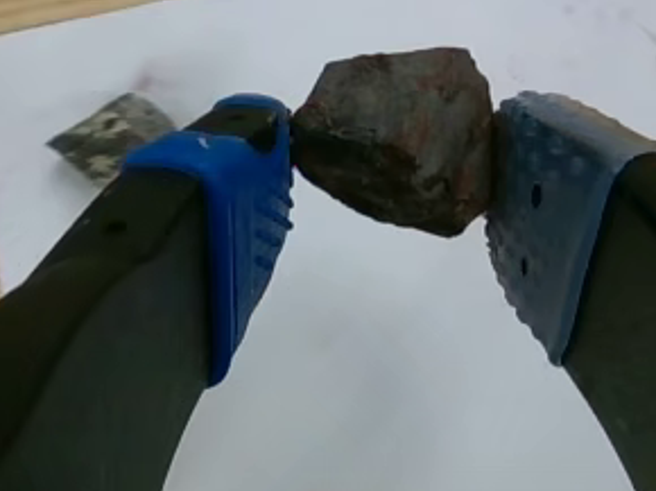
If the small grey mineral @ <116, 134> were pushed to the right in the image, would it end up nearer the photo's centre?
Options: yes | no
yes
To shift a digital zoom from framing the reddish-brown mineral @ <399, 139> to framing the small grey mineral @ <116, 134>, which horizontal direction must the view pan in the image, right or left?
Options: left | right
left
